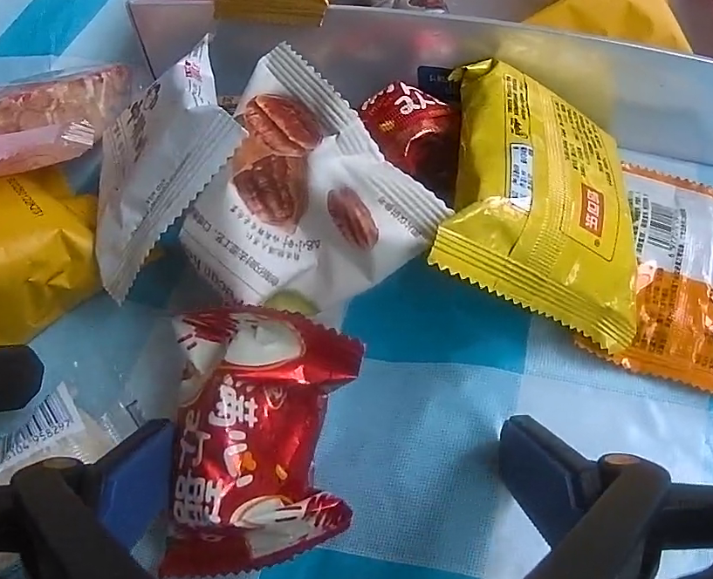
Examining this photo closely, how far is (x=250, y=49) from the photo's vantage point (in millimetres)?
222

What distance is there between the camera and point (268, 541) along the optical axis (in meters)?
0.126

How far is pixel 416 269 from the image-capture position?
0.193 m

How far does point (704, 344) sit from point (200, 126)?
151 millimetres

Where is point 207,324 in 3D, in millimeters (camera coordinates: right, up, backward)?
(-34, -8, -144)

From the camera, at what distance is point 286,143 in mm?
160

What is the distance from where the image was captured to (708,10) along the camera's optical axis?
0.270 m

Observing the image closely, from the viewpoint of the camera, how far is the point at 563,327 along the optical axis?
179 millimetres

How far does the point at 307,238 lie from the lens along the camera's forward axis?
6.45 inches

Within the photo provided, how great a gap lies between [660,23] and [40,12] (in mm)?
299

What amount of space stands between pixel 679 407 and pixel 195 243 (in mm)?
139

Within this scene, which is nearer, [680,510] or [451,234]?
[680,510]

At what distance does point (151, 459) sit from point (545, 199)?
110mm

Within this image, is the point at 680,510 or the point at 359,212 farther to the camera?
the point at 359,212

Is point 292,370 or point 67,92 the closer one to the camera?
point 292,370

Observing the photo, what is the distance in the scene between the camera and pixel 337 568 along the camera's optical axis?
0.486 ft

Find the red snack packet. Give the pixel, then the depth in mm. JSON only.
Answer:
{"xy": [257, 446], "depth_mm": 127}

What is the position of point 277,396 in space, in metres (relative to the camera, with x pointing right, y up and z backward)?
(-0.016, -0.022, -0.131)
